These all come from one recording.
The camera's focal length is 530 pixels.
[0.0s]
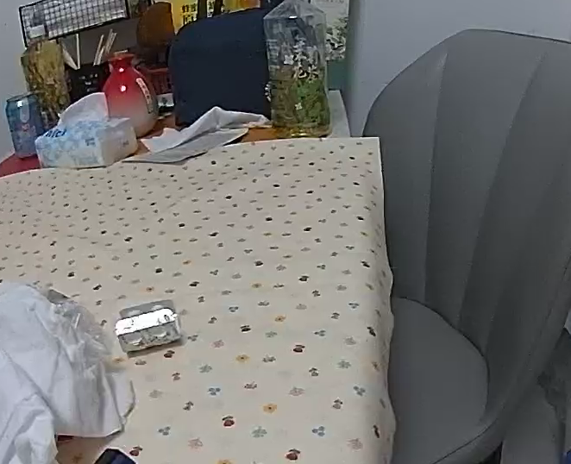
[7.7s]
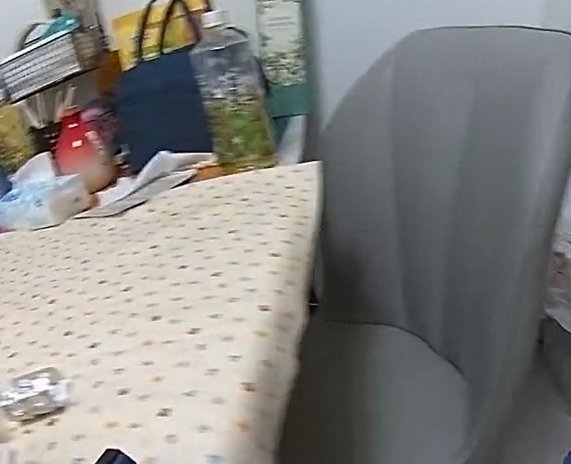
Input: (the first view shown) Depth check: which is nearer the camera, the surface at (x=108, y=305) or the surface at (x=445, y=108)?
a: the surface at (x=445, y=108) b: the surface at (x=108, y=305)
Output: b: the surface at (x=108, y=305)
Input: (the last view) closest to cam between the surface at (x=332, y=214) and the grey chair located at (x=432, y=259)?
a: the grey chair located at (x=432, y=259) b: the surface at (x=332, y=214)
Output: a: the grey chair located at (x=432, y=259)
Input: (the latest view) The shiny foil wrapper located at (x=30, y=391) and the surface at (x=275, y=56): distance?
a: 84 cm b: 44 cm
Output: a: 84 cm
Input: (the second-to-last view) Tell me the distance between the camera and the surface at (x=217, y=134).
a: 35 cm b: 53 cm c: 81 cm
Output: c: 81 cm
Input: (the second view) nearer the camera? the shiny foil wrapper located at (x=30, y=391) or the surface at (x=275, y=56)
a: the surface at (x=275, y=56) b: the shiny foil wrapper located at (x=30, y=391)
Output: b: the shiny foil wrapper located at (x=30, y=391)
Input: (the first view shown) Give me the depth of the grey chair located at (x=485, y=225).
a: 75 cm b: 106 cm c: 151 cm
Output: a: 75 cm
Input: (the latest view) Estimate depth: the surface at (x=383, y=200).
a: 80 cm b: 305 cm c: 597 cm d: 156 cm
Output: a: 80 cm
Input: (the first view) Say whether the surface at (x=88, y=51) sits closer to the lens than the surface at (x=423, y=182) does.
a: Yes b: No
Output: b: No
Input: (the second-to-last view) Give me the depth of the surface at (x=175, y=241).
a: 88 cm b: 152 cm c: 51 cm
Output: c: 51 cm
